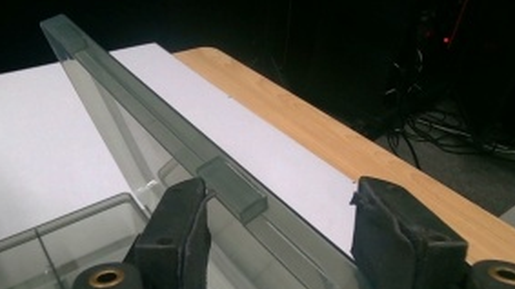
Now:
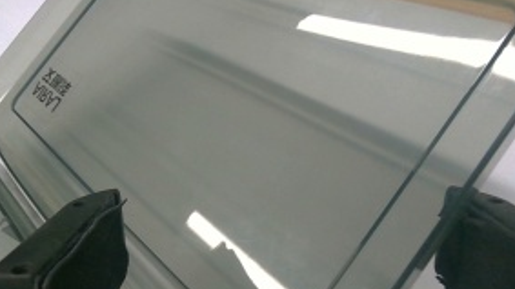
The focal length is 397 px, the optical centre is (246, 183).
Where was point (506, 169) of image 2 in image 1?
out of view
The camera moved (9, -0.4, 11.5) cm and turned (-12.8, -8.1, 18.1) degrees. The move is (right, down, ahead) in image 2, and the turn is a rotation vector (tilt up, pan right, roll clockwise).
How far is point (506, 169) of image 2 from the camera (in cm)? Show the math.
In image 1: out of view, so can't triangulate
Estimated depth: about 13.7 cm
